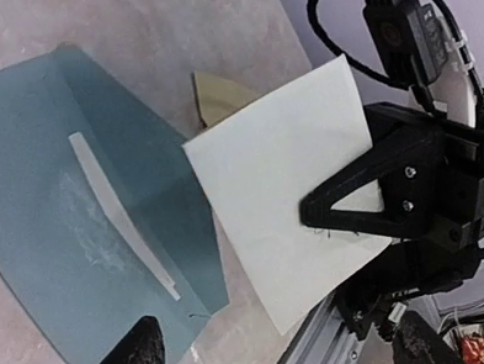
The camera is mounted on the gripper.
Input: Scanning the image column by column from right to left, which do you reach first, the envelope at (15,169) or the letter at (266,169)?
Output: the letter
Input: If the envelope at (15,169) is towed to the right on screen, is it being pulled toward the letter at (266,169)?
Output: yes
